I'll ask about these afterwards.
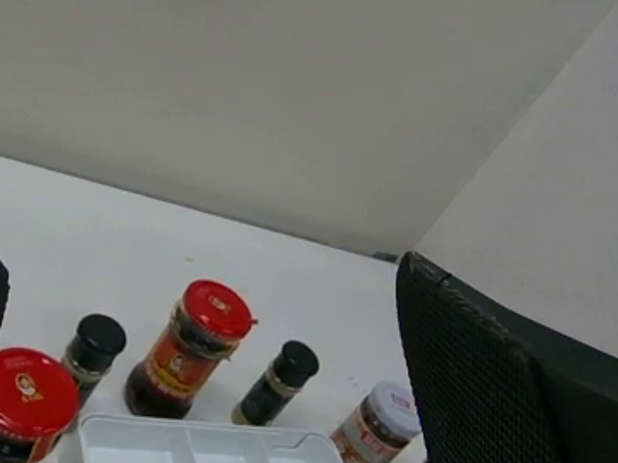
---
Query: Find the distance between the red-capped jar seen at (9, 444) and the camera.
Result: 38.2 cm
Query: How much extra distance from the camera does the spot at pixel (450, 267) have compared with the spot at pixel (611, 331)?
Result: 22.4 cm
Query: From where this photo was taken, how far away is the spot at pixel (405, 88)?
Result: 101.5 cm
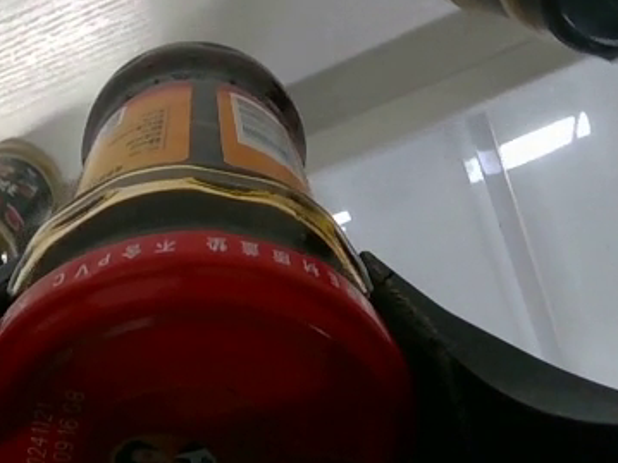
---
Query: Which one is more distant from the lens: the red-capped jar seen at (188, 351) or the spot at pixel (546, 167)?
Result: The spot at pixel (546, 167)
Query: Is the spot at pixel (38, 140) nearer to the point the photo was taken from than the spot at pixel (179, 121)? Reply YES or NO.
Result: NO
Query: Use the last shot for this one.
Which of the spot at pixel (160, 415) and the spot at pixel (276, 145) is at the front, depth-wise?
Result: The spot at pixel (160, 415)
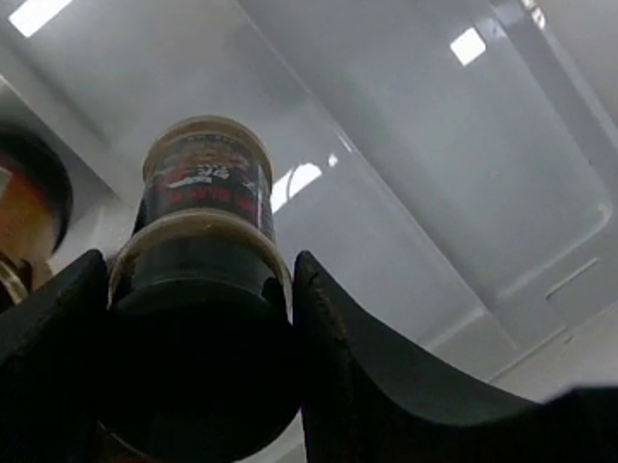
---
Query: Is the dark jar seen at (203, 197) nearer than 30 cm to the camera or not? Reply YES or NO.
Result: YES
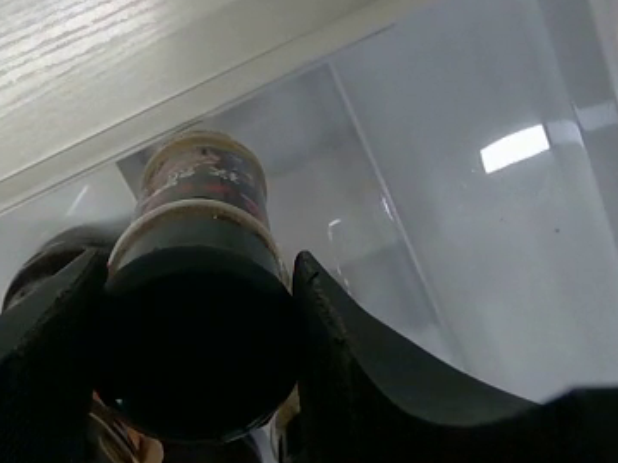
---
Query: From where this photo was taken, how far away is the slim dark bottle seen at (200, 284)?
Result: 11.8 cm
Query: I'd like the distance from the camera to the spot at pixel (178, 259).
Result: 11.8 cm
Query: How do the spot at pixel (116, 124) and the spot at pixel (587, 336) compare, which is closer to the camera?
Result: The spot at pixel (116, 124)
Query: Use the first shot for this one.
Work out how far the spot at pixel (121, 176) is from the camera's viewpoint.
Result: 92.7 cm
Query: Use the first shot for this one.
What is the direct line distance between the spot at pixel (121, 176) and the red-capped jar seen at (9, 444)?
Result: 58.8 cm
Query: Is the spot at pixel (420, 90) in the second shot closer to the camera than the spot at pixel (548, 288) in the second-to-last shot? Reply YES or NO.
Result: YES
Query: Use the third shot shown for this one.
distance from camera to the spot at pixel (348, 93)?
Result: 28.5 cm
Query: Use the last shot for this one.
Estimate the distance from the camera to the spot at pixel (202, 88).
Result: 24.7 cm
